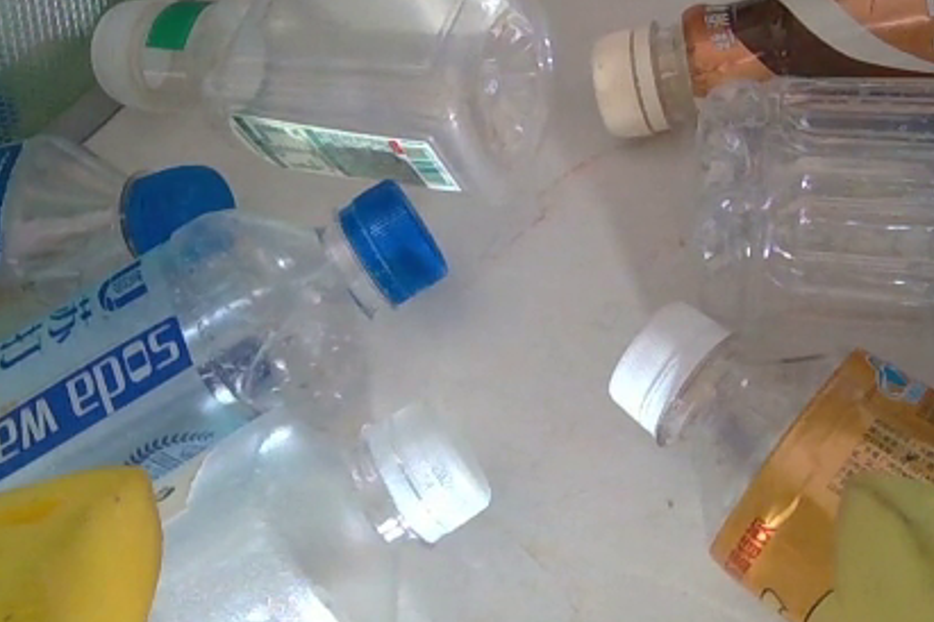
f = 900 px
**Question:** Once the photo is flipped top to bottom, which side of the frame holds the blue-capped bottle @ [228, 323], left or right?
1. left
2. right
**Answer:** 1

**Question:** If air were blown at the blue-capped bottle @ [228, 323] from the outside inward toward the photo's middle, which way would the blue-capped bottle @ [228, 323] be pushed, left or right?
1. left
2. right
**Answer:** 2

